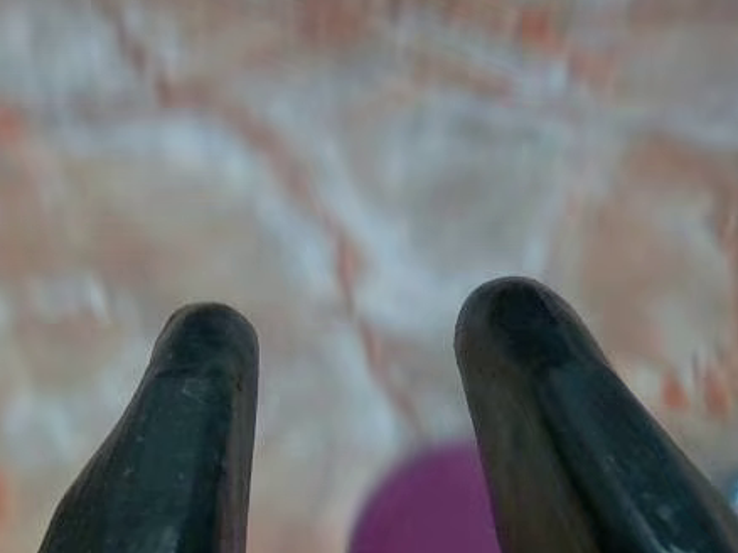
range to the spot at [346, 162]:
41.8 cm
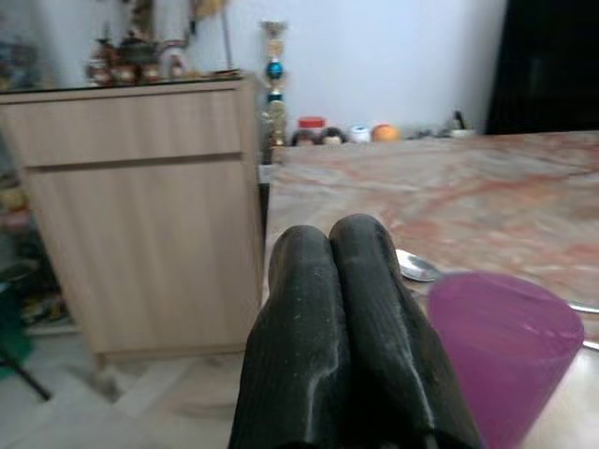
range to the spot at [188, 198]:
98.2 cm
